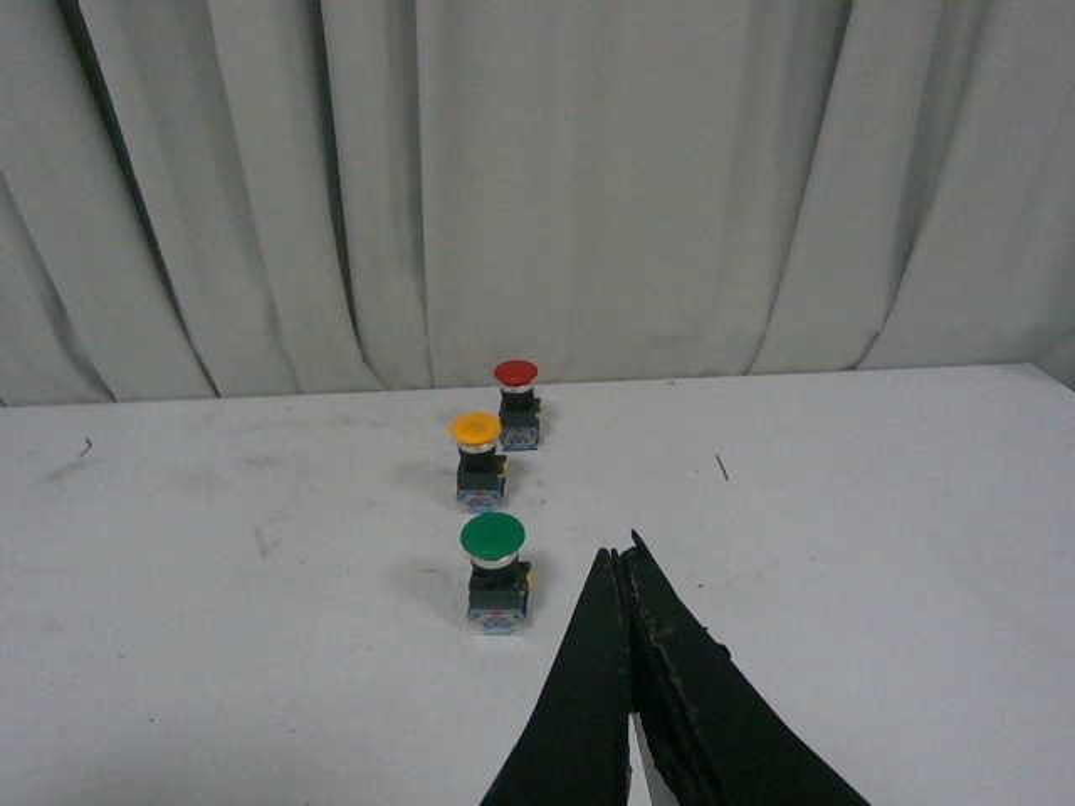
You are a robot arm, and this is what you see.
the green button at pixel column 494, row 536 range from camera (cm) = 39.0
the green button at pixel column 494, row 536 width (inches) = 1.5
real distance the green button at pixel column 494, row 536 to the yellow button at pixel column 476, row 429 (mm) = 127
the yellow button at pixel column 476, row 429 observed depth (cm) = 50.0
